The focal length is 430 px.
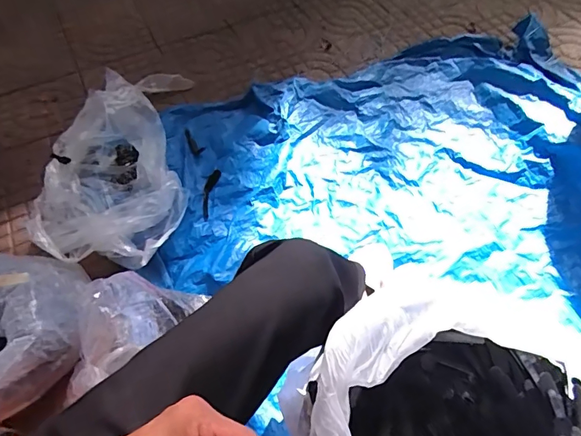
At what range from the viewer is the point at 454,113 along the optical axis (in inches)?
46.27

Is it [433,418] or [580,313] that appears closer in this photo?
[433,418]

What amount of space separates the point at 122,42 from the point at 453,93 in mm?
1172

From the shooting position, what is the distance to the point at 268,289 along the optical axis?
41.0cm

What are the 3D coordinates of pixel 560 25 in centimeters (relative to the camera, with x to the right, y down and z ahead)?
(89.5, -63.9, 142.9)

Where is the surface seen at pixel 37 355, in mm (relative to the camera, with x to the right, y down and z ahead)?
(-393, 213, 668)

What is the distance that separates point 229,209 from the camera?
100.0 cm

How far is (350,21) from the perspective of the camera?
1.420m

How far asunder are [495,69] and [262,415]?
3.567 feet

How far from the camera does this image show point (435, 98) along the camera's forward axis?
1217 mm

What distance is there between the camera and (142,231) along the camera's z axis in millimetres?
897

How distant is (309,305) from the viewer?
0.415 meters

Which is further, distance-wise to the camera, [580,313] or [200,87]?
[200,87]

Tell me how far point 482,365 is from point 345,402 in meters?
0.170

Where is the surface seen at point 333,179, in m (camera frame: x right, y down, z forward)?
(0.104, -0.095, 1.054)

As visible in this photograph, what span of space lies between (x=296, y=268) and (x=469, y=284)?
571mm

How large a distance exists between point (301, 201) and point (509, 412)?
663 millimetres

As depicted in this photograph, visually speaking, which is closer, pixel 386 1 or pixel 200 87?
pixel 200 87

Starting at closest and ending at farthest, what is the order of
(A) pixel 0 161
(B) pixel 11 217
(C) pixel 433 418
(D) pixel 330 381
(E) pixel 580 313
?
(D) pixel 330 381 → (C) pixel 433 418 → (E) pixel 580 313 → (B) pixel 11 217 → (A) pixel 0 161

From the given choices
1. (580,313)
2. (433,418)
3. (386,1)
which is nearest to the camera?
(433,418)

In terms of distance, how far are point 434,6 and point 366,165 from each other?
814 mm

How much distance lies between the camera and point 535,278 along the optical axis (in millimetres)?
882

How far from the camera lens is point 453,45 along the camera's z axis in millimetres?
1320
